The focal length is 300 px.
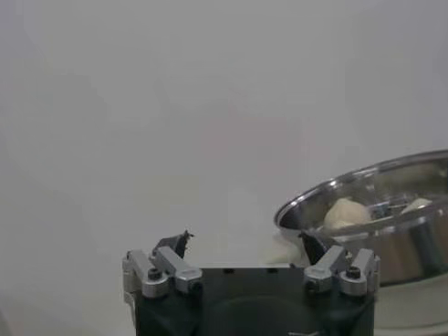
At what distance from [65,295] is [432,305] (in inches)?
28.46

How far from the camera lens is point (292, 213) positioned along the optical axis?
1.669 ft

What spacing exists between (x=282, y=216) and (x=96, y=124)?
46.6 centimetres

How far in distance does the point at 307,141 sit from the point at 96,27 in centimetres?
54.7

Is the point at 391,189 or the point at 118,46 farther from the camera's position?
the point at 118,46

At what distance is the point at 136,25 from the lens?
0.68 m

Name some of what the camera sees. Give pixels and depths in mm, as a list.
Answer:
- steamer (429, 228): 306 mm

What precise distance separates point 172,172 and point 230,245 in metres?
0.22

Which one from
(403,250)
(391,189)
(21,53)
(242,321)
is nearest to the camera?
(242,321)

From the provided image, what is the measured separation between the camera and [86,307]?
704 mm

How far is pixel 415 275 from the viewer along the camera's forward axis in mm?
311

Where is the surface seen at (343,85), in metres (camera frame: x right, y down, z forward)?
(0.288, -0.199, 0.716)

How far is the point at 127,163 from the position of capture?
691 millimetres

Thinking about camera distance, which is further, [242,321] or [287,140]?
[287,140]

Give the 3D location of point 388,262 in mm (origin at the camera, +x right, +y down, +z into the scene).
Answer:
(177, 102, 318)

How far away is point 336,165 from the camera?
71.9cm

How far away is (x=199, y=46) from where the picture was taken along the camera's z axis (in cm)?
69.0

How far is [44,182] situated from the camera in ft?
2.23
